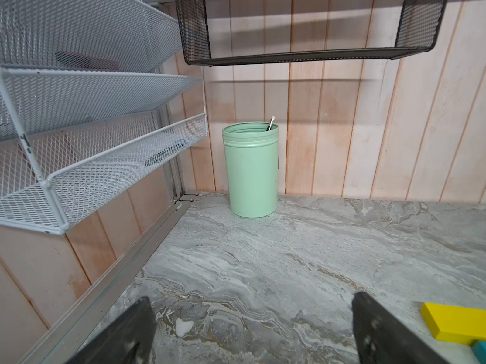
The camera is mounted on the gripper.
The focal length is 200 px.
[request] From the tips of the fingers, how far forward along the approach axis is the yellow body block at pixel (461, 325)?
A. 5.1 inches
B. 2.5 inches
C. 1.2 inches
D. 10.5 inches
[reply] B. 2.5 inches
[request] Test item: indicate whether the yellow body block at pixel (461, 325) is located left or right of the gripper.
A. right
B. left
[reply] A. right
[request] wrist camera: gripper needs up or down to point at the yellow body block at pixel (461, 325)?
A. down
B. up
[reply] A. down
